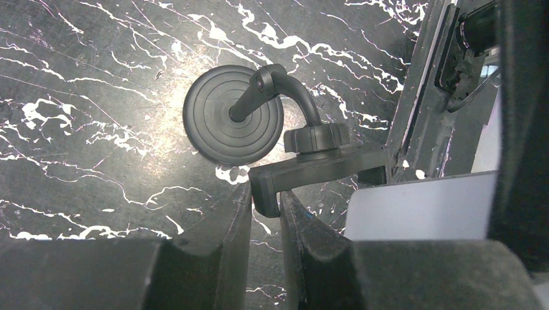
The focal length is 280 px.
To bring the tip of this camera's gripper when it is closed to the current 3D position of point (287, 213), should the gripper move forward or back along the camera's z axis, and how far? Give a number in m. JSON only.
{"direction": "back", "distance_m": 0.044}

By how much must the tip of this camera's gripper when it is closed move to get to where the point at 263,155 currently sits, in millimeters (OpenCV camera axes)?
(-4, -21, 176)

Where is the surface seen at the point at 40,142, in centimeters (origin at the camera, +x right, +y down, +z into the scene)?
(-22.0, -1.5, 26.7)

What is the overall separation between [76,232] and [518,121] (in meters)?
0.335

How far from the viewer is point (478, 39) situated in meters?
0.396

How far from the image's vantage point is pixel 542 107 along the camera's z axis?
2.42 inches

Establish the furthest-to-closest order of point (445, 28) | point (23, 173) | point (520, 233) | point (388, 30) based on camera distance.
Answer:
point (445, 28) → point (388, 30) → point (23, 173) → point (520, 233)

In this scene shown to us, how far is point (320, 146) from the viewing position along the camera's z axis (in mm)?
142

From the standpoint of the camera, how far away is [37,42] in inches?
10.52

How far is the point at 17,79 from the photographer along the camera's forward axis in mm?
262

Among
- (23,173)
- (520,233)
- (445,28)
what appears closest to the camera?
(520,233)

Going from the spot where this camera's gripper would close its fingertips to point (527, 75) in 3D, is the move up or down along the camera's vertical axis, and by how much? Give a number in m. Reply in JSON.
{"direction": "up", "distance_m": 0.037}

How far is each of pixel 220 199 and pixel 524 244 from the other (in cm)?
27.9

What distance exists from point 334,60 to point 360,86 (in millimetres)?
50

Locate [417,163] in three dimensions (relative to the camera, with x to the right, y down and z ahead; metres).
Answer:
(0.211, 0.008, 0.396)

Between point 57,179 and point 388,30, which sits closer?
point 57,179

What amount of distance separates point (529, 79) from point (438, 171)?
1.277ft

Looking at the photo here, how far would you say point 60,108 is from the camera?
27.2 centimetres

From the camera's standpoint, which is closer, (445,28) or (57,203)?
(57,203)

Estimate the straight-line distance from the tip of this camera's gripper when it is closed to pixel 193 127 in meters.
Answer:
0.179

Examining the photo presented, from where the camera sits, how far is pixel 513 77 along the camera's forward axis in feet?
0.213

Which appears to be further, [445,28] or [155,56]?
[445,28]

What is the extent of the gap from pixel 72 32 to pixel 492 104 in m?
0.572

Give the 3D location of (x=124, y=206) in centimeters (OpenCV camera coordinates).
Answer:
(-14.9, 5.0, 28.7)

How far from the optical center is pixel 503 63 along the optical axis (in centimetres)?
6.7

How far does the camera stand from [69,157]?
10.77 inches

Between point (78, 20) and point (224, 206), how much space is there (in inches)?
11.33
